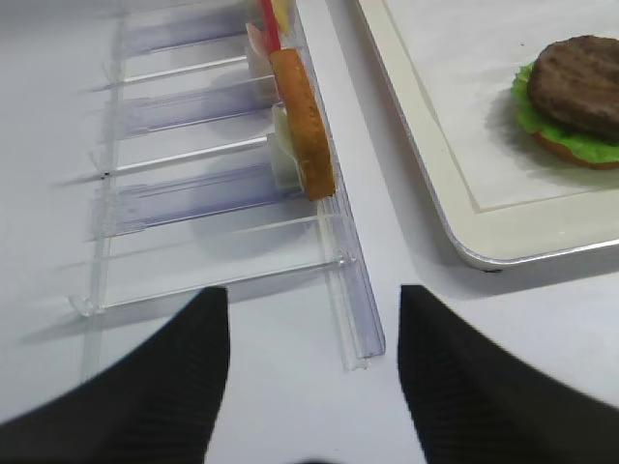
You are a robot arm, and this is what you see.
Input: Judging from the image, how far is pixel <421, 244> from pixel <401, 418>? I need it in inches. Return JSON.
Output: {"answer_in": 4}
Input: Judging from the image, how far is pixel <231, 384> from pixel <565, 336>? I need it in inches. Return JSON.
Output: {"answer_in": 8}
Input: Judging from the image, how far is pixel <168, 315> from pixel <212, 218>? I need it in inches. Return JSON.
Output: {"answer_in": 3}
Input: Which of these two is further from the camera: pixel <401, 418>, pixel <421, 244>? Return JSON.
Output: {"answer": "pixel <421, 244>"}
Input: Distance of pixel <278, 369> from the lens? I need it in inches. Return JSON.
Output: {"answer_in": 11}
